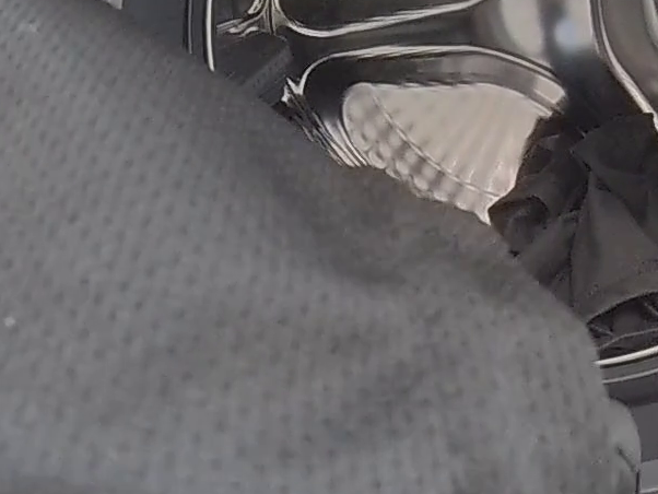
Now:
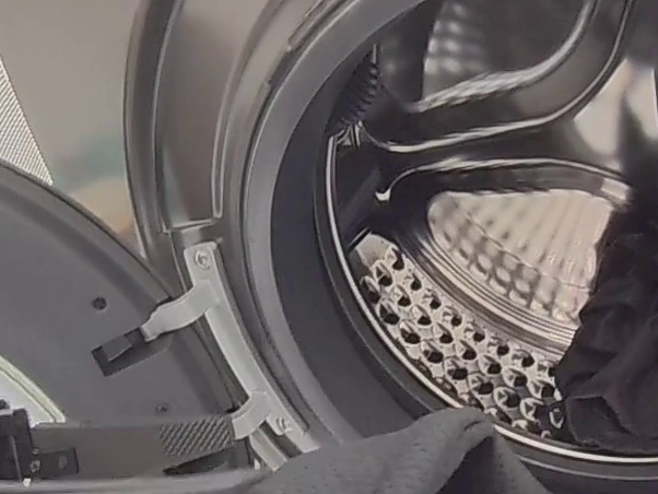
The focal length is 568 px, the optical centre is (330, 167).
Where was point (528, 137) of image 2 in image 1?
[452, 23]
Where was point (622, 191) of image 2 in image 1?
[552, 93]
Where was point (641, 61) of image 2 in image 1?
out of view
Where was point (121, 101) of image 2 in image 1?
out of view
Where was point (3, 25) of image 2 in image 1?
out of view
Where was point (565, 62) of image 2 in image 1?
out of view
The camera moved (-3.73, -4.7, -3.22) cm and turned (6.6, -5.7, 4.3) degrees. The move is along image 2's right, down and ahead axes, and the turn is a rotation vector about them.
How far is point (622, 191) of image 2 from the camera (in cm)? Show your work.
In image 1: (552, 93)
Lens distortion: too large to triangulate
Depth by eye ≈ 45.1 cm
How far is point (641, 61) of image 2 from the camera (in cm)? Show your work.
In image 1: out of view, so can't triangulate
Depth by eye ≈ 40.2 cm
